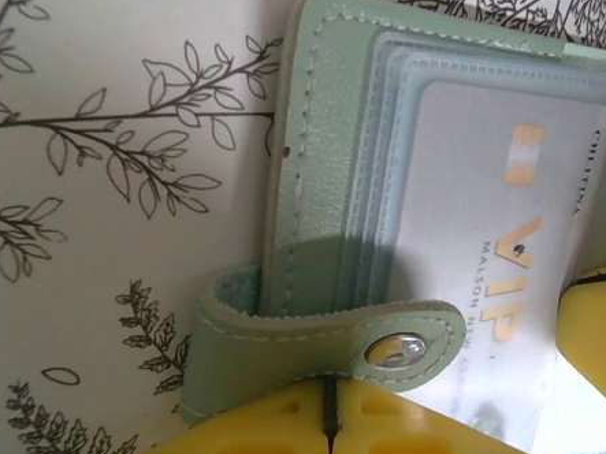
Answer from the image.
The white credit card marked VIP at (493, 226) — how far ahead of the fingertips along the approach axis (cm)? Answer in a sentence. Looking down the gripper's axis, the fingertips are behind the white credit card marked VIP at (493, 226) by 1.9 cm.
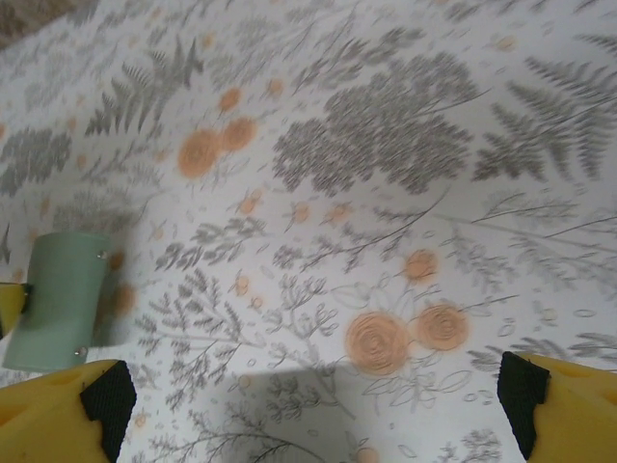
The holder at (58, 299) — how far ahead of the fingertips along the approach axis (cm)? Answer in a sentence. Looking down the gripper's axis, the fingertips are behind the holder at (58, 299) by 16.2 cm.
